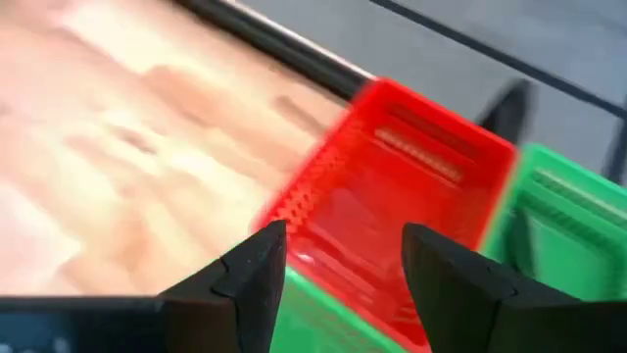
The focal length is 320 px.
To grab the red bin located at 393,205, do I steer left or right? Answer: right
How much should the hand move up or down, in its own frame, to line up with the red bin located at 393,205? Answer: down 53 mm
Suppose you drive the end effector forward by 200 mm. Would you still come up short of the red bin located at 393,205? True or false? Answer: false
